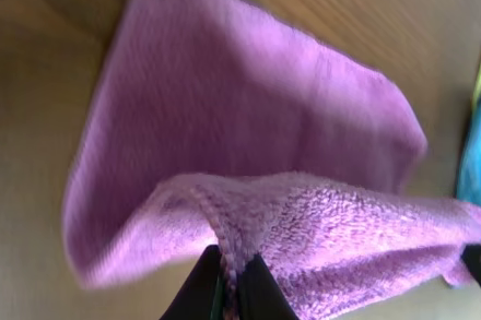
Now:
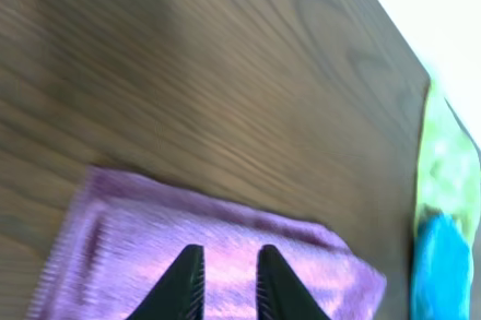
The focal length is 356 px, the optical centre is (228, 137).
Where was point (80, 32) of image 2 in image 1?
out of view
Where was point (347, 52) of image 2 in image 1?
out of view
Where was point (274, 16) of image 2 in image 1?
out of view
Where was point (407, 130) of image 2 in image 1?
out of view
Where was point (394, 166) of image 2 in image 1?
[463, 28]
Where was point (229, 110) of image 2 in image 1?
out of view
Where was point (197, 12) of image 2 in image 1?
out of view
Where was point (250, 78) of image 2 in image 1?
out of view
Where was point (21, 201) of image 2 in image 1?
out of view
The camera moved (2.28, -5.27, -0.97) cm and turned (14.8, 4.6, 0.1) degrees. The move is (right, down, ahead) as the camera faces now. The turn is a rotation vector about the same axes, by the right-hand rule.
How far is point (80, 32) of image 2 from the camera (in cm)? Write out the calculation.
Same point in image 1: out of view, so can't triangulate
Estimated depth ≈ 18.1 cm
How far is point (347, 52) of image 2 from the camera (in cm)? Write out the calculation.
Same point in image 1: out of view, so can't triangulate
Estimated depth ≈ 37.3 cm
